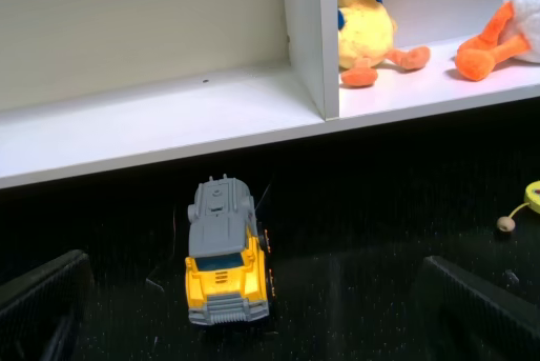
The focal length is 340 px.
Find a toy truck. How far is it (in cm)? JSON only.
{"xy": [227, 278], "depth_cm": 22.7}
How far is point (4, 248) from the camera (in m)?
0.376
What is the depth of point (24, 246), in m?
0.374
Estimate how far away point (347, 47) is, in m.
0.332
